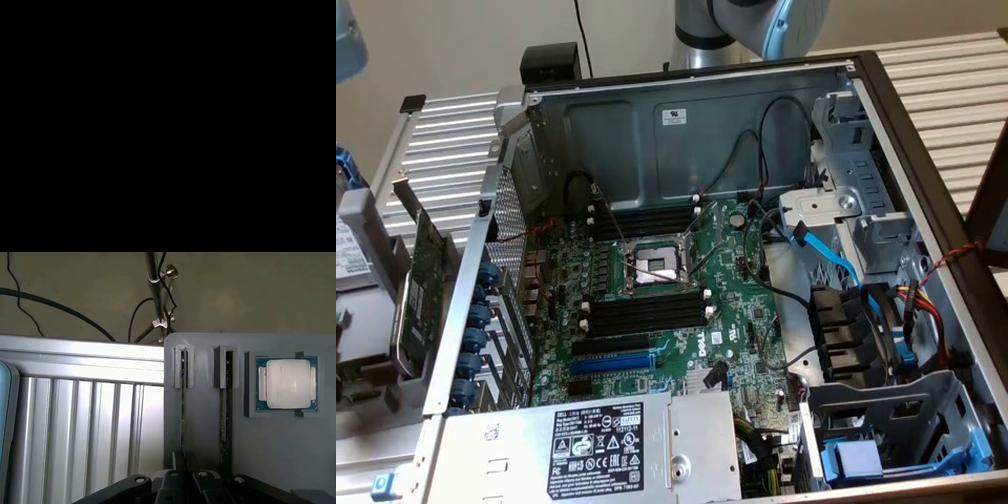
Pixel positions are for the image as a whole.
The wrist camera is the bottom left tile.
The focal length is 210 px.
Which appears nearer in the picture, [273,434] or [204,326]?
[273,434]

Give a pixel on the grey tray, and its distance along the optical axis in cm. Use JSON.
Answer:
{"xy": [283, 451], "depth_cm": 19.1}

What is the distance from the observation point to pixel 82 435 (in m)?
0.195

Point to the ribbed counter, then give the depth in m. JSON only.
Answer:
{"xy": [89, 430], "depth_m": 0.195}

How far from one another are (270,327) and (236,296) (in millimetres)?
239

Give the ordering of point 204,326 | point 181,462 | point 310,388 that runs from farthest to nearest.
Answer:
point 204,326
point 310,388
point 181,462

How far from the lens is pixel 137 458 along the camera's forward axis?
195 mm

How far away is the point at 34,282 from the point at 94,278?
1.031ft

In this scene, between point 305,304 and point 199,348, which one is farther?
point 305,304

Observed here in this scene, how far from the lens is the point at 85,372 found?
0.642ft

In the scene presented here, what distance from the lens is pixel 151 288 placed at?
0.400 m

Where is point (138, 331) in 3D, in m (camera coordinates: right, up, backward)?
(-0.147, 0.250, -1.055)

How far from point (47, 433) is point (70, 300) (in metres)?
1.058

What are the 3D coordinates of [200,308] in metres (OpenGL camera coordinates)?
(0.166, 0.364, -1.050)

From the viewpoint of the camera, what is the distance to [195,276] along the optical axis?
1050 mm

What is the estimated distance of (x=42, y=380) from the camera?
0.639 ft

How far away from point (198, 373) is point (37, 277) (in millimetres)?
1243

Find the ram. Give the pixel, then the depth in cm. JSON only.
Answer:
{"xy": [182, 409], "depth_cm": 19.0}

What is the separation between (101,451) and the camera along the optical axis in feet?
0.640

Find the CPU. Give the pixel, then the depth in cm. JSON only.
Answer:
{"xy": [287, 383], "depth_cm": 17.7}

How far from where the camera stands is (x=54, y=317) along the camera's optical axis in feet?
3.485
